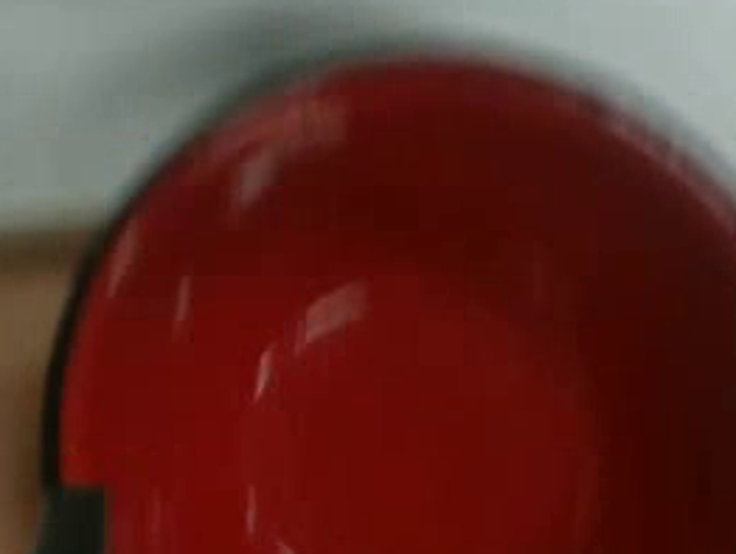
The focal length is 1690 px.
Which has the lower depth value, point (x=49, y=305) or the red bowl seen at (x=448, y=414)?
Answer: the red bowl seen at (x=448, y=414)
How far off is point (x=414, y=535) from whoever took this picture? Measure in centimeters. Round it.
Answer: approx. 34 centimeters
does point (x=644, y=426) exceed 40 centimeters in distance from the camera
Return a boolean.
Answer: false
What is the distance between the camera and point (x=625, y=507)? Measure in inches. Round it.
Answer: approx. 13 inches
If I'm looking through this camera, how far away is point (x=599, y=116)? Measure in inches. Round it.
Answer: approx. 12 inches
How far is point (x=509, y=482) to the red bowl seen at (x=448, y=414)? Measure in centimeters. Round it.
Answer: approx. 2 centimeters
